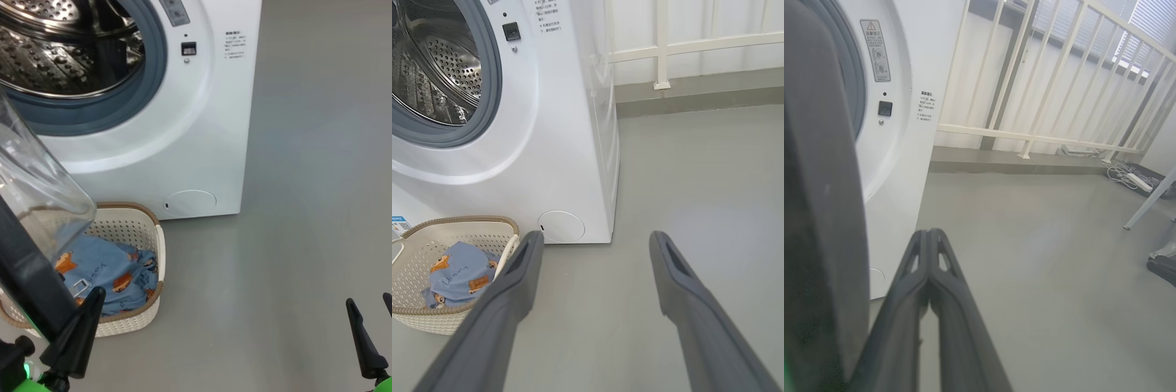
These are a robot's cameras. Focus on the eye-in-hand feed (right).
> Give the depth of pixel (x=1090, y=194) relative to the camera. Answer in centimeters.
153.3
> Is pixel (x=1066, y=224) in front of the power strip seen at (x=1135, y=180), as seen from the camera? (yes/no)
yes
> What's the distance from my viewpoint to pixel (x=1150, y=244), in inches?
47.4
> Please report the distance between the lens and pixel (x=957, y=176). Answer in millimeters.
1342
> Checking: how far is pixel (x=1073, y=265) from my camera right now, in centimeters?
94.6
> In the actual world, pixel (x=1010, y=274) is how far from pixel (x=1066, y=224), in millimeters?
464
